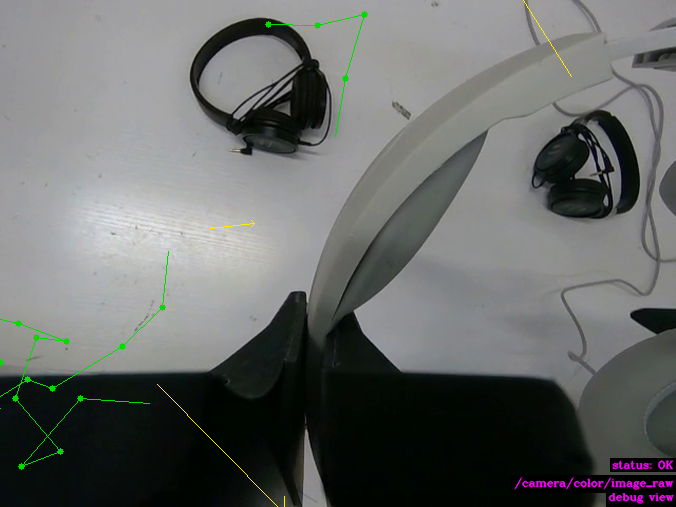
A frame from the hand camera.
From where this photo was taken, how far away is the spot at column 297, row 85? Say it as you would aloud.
forty-seven centimetres
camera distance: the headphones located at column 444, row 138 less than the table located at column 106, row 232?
yes
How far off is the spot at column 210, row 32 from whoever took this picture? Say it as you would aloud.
fifty-one centimetres
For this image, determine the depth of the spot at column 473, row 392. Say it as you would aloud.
three centimetres
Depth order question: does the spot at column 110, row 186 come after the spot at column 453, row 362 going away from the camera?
no
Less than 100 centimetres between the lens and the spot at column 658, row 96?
yes
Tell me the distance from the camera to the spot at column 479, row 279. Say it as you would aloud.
fifty-seven centimetres
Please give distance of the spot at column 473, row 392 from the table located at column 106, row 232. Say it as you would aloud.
fifty-three centimetres
